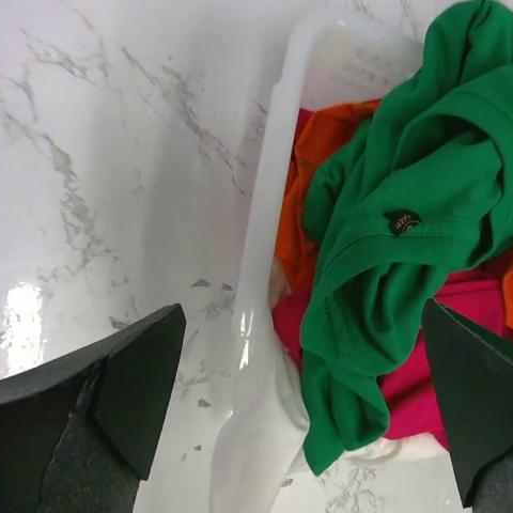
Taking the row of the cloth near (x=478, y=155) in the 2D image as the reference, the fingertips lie below it.
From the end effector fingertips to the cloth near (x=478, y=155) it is 13 cm.
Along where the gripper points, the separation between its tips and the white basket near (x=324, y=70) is 24 cm.
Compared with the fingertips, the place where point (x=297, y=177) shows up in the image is higher.
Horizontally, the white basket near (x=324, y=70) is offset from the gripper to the right.
